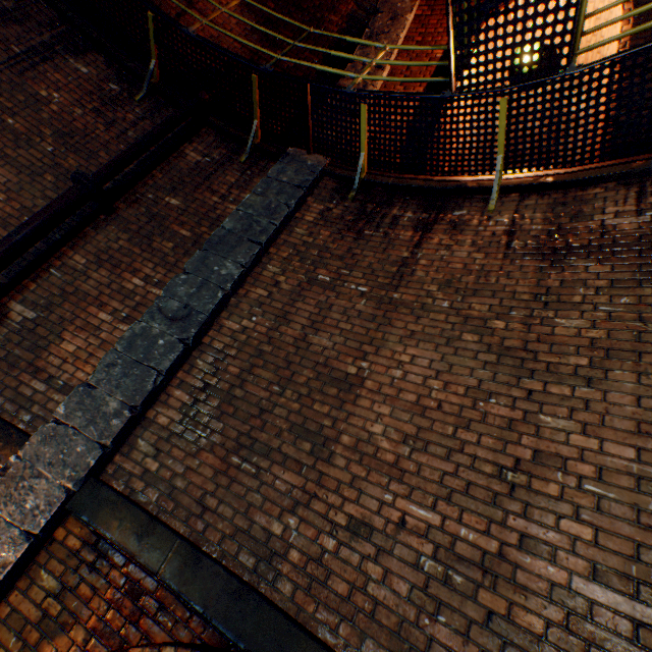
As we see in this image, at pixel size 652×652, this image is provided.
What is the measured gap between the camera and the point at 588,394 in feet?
7.66

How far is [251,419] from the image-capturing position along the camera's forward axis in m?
3.11

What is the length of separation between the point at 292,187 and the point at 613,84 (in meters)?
3.54

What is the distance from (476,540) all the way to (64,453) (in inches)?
133

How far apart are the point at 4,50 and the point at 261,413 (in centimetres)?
605

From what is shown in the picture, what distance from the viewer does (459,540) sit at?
213 centimetres

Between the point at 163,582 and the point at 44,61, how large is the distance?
669cm

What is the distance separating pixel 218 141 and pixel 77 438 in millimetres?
4630

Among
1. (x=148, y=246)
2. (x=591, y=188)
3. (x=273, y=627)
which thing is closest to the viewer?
(x=273, y=627)

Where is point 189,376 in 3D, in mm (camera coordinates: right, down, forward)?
(-1429, 530, 3426)

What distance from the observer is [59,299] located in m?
3.75

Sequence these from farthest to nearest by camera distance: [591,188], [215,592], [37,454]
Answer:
[591,188], [37,454], [215,592]

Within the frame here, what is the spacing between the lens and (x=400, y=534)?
7.47 feet

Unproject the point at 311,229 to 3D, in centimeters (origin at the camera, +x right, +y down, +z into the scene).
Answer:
(-20, -132, 448)

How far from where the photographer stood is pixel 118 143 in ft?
15.5

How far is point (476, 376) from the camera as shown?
277 centimetres

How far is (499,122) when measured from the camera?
3.59m

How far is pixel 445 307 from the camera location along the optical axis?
10.9ft

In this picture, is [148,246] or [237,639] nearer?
[237,639]

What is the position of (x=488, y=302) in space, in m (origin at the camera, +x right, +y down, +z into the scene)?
(1.58, -0.23, 3.18)

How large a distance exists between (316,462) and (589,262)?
306 centimetres

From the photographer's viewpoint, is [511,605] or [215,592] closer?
[511,605]
